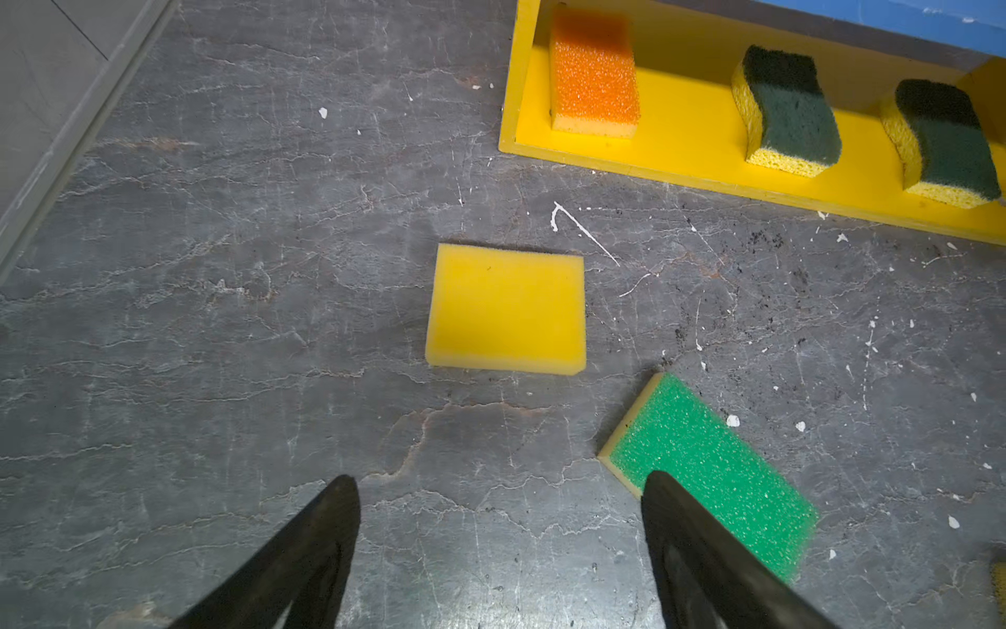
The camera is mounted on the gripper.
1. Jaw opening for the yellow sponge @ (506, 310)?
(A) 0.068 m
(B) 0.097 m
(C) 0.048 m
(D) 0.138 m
(B) 0.097 m
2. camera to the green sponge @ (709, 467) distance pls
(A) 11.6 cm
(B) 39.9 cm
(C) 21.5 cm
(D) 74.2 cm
(C) 21.5 cm
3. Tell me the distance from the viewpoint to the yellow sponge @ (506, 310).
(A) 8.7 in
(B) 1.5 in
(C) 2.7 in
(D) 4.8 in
(A) 8.7 in
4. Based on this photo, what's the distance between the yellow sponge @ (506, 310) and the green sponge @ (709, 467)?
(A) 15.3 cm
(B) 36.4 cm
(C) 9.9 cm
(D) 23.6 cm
(A) 15.3 cm
